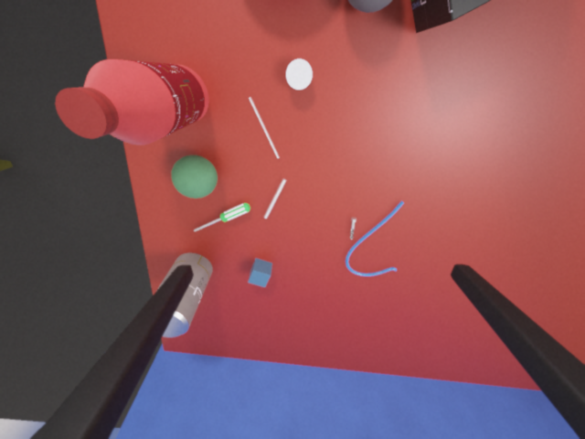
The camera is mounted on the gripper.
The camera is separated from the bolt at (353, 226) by 380 millimetres.
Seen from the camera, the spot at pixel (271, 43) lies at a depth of 263 millimetres.
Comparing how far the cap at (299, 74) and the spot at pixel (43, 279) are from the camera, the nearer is the cap at (299, 74).
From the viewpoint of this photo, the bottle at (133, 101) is 175 millimetres away.
